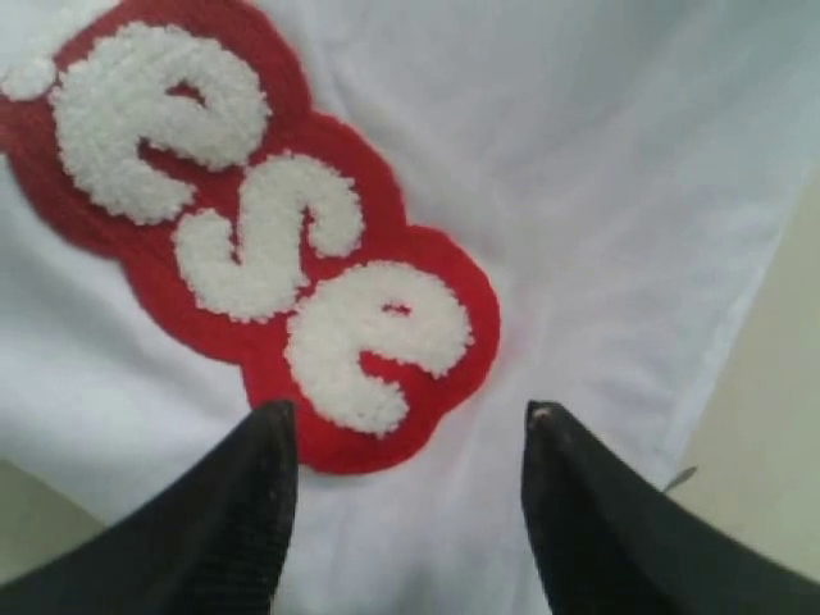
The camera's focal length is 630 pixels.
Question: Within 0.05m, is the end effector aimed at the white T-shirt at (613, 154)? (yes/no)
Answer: no

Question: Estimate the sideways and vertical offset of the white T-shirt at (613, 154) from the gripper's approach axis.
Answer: right by 2.2in; up by 1.7in

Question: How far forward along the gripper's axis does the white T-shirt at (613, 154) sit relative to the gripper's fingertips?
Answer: 3.0in

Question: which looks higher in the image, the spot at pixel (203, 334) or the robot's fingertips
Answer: the spot at pixel (203, 334)

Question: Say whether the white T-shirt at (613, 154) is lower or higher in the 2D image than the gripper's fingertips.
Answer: higher

